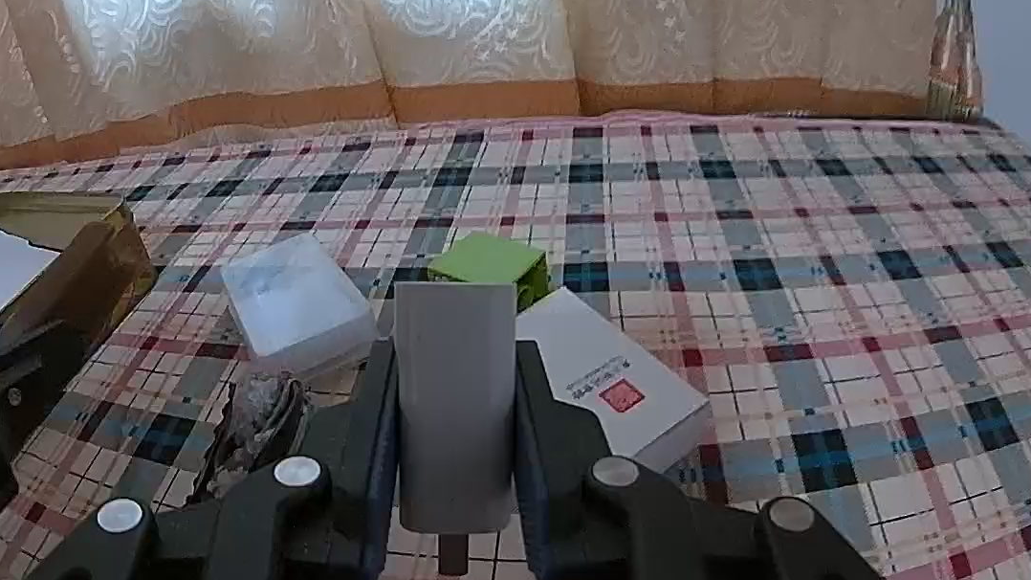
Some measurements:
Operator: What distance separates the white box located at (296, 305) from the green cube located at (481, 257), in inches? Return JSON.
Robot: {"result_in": 3.1}
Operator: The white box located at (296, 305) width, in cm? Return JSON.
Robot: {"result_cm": 5.2}
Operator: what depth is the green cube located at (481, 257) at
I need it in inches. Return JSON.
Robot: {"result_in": 9.4}
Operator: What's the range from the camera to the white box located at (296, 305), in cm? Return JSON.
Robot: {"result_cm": 23.7}
